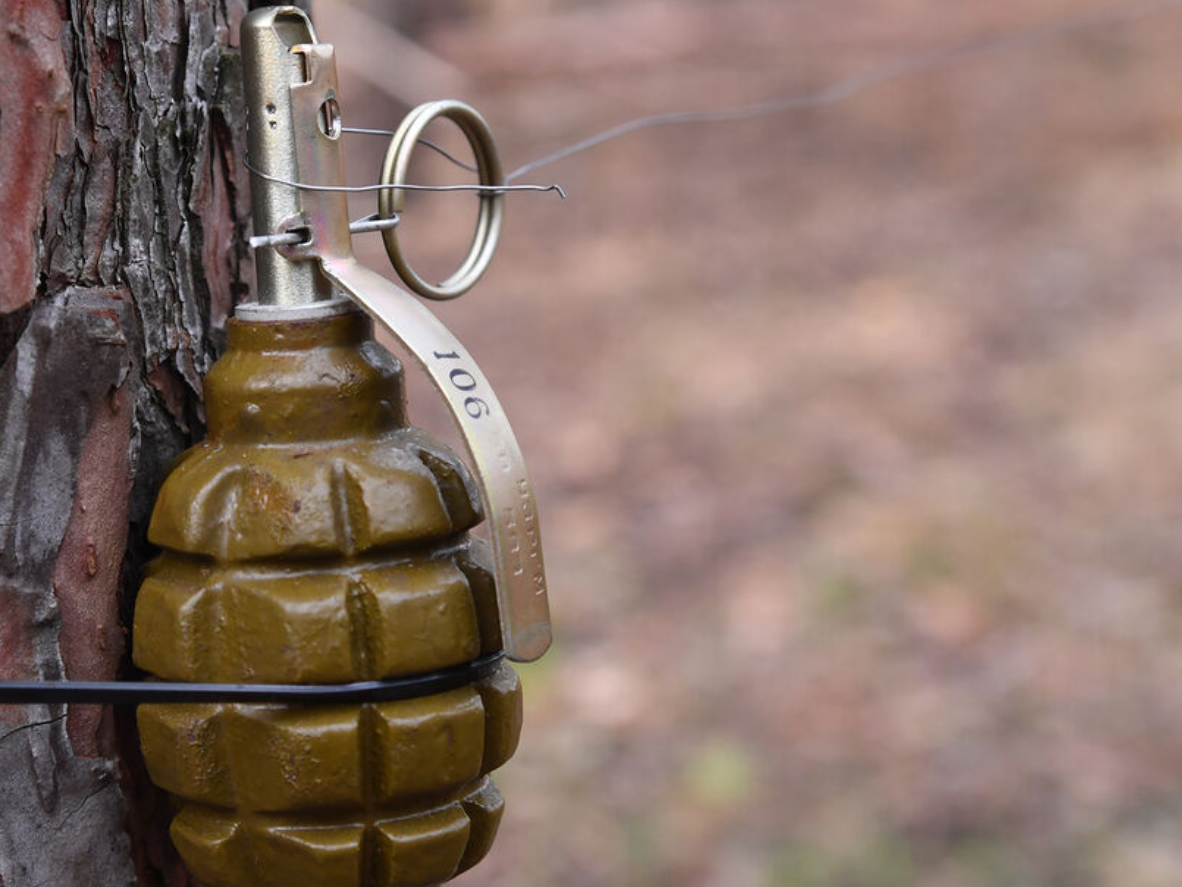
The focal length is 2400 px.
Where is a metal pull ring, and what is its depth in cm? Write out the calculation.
Location: (485, 197)
Endpoints: (442, 100), (445, 300)
Size in the image = √((445 - 442)² + (300 - 100)²) = 200 px
Real size ≈ 2.6 cm
Distance from the camera = focal length × real size / size in the image = 2400 × 2.6 / 200 = 31.2 cm
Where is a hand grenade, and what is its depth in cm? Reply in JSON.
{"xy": [331, 573], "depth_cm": 29.0}
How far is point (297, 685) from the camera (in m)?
0.29
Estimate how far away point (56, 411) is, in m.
0.30
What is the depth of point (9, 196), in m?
0.29
